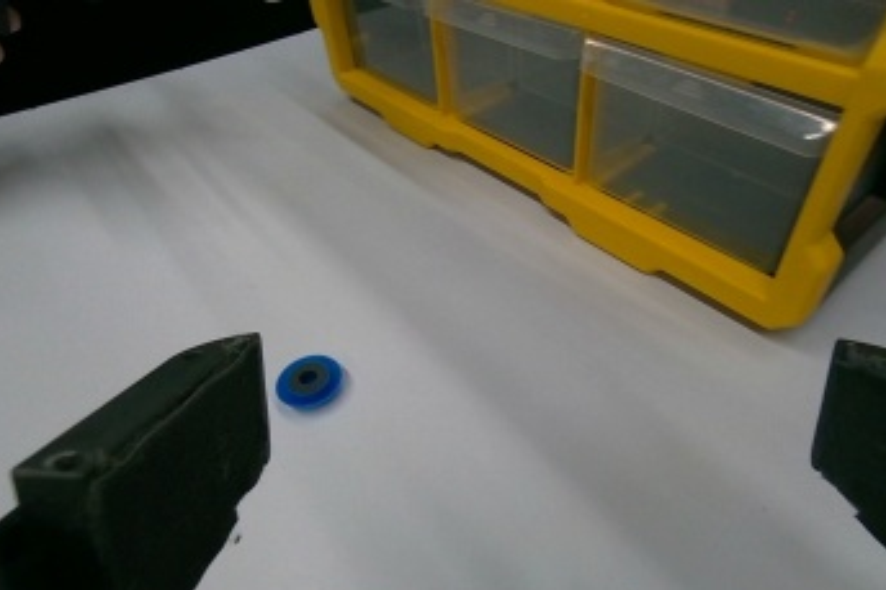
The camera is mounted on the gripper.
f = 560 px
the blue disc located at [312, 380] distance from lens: 0.255 meters
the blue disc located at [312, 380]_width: 0.029 meters
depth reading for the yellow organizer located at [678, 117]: 0.253 meters
